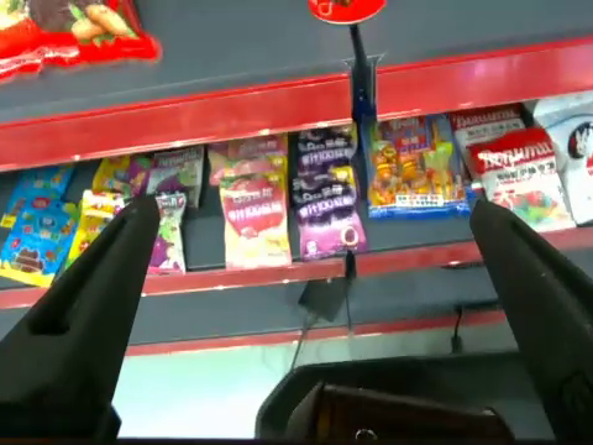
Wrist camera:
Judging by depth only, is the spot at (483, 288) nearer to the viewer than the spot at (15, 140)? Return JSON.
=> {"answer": false}
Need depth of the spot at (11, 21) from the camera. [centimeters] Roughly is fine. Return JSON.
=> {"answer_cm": 31}
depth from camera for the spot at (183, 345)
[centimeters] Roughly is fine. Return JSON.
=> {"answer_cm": 108}
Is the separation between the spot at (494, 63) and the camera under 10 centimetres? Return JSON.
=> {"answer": false}
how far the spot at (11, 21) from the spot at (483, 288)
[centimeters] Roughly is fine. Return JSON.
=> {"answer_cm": 102}
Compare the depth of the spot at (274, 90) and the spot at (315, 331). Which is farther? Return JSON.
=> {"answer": "spot at (315, 331)"}
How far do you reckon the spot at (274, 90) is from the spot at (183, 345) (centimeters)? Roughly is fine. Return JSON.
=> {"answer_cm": 94}
